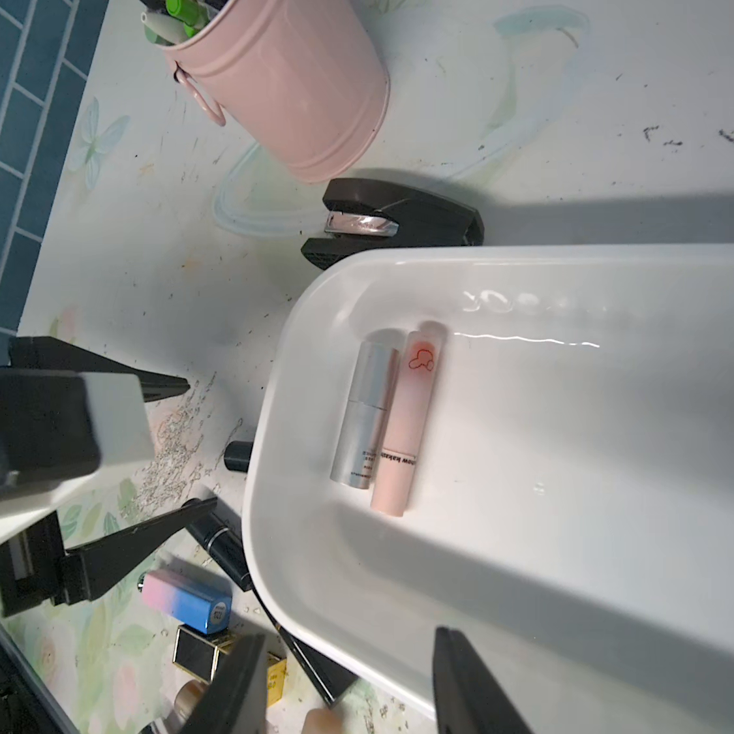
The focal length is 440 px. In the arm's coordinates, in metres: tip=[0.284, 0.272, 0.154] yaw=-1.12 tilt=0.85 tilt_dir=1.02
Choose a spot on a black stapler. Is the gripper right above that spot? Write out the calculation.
Black stapler: pixel (382, 214)
Spot straight below the gripper: (496, 570)
Offset right in the image ≈ -0.044 m
Offset up in the image ≈ 0.180 m
Image right, in the arm's axes = (cos(yaw), sin(yaw)) = (cos(-1.12), sin(-1.12)) = (0.436, -0.900)
Image up, in the arm's axes = (-sin(yaw), cos(yaw)) = (0.900, 0.436)
Move = offset right * image right + offset up * image up = -0.044 * (0.436, -0.900) + 0.180 * (0.900, 0.436) = (0.143, 0.118) m
New position = tip + move = (0.284, 0.272) + (0.143, 0.118) = (0.427, 0.390) m
Length of the move = sqrt(0.143^2 + 0.118^2) = 0.185 m
Lined up (within 0.02 m)? 0.185 >= 0.02, so no
